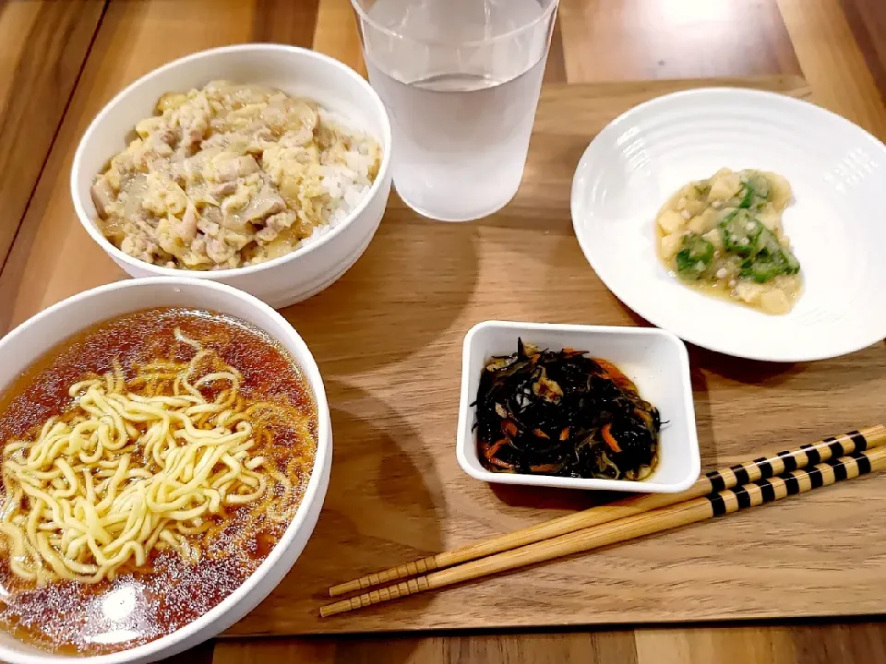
the white square dish at (x=629, y=356) len: 9.2 centimeters.
further back: the hijiki seaweed salad or the white ceramic bowl at (x=273, y=75): The white ceramic bowl.
the white ceramic bowl at (x=273, y=75) width (real): 13.1 centimeters.
the hijiki seaweed salad vs the bowl rim at (x=245, y=269) bigger: The bowl rim.
distance between the white ceramic bowl at (x=273, y=75) and the white square dish at (x=629, y=356): 20.5 centimeters.
